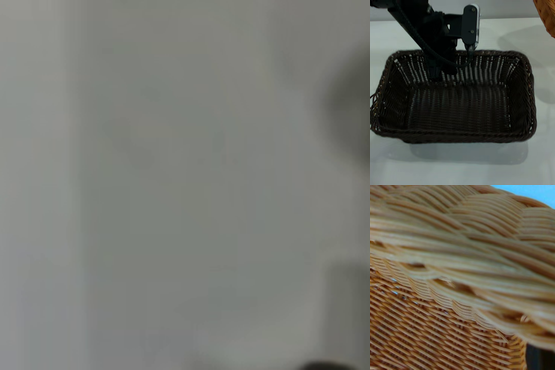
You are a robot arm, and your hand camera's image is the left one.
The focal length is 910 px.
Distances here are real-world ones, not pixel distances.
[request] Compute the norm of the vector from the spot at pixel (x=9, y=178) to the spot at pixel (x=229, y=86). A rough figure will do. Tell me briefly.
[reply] 7 centimetres or so.
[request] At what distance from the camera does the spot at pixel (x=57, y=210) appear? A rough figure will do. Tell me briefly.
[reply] About 25 centimetres from the camera.
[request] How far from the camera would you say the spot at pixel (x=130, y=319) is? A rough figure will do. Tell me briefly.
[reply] 24 centimetres, roughly.
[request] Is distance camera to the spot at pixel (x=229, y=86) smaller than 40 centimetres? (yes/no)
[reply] yes
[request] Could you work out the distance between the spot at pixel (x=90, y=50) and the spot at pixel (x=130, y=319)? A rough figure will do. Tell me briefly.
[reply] Close to 7 centimetres.
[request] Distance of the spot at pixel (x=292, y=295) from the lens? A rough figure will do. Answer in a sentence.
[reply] It's roughly 23 centimetres from the lens.
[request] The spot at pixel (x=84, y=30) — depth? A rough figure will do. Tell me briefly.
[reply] Looks like 24 centimetres.
